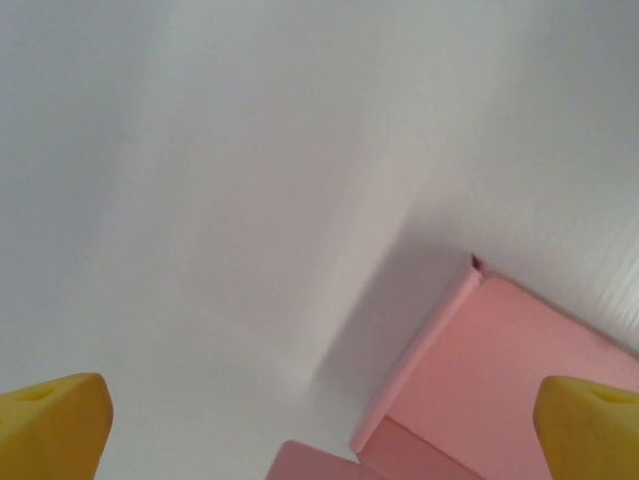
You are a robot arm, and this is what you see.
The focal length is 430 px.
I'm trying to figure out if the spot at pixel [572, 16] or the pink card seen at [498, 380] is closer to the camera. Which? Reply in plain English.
The spot at pixel [572, 16] is in front.
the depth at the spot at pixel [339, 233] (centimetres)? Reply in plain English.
The spot at pixel [339, 233] sits about 22.0 cm away.
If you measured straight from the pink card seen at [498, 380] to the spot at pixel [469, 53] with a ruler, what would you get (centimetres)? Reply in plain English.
Around 16.0 cm.
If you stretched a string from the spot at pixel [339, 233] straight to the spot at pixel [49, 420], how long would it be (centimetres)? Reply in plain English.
About 16.1 cm apart.
